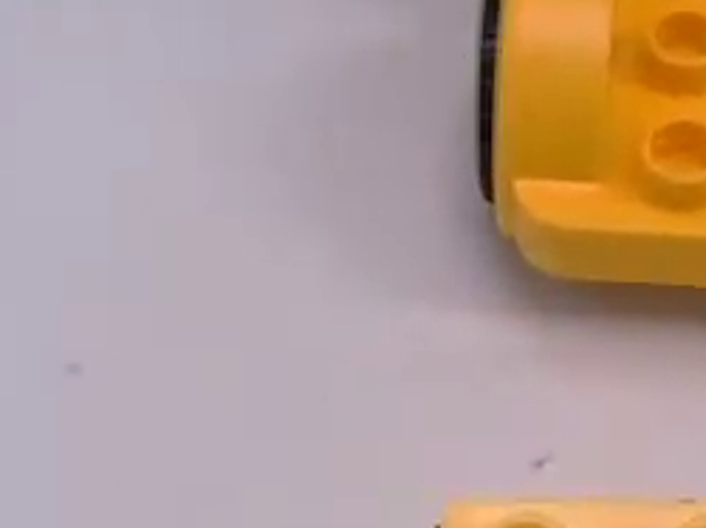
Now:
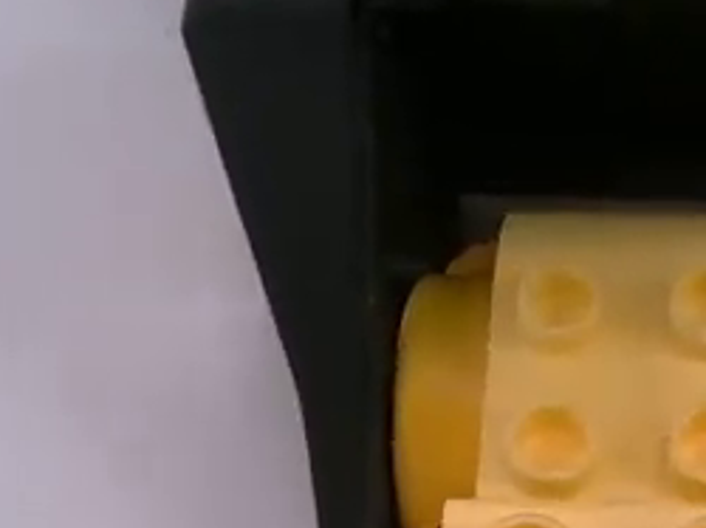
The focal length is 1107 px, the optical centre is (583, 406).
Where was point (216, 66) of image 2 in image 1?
moved
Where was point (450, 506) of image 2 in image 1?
moved
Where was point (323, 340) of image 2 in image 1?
moved
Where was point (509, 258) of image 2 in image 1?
out of view
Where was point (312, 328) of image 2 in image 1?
moved
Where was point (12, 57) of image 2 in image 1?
out of view
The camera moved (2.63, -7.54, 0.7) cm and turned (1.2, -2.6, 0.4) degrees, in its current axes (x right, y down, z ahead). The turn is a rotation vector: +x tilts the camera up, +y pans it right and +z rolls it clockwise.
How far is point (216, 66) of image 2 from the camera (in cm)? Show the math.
Match in image 1: it moved, so can't triangulate
Depth ≈ 11.6 cm
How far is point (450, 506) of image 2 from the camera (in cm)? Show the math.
Match in image 1: it moved, so can't triangulate
Depth ≈ 10.0 cm
